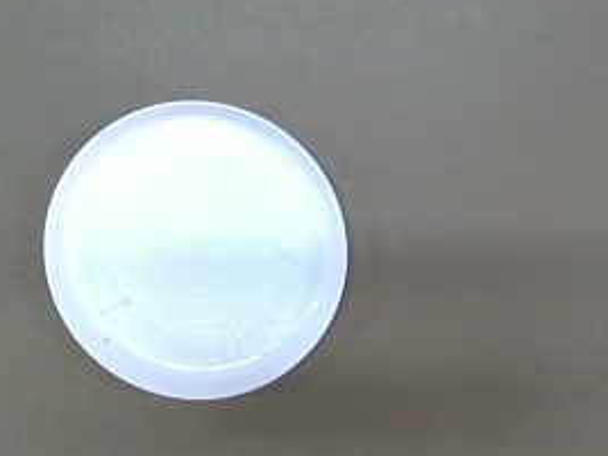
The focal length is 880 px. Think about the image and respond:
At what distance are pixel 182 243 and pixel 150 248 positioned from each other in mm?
20

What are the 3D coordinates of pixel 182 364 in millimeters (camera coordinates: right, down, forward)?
(-77, 87, 560)

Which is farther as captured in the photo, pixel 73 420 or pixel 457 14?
pixel 73 420

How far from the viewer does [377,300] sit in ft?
1.828

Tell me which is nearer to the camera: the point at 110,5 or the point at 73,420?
the point at 110,5

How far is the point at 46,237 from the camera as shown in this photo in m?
0.539

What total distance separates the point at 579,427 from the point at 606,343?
5.8 cm

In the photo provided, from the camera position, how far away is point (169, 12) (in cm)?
53.7

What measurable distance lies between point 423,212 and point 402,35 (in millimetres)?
108

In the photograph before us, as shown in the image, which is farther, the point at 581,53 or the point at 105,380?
the point at 105,380

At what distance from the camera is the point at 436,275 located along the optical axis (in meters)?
0.554

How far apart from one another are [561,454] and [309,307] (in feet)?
0.637

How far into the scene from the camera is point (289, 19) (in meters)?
0.536

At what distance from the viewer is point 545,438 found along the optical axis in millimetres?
566

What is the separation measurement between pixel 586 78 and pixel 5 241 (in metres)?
0.375

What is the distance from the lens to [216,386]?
1.814ft

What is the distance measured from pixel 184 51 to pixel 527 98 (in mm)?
211

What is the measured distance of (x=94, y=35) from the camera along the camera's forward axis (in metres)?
0.540

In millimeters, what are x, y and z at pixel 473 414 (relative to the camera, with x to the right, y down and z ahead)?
(110, 121, 565)

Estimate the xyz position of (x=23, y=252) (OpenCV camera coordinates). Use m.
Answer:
(-0.177, 0.016, 0.559)

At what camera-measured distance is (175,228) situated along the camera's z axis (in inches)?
21.72
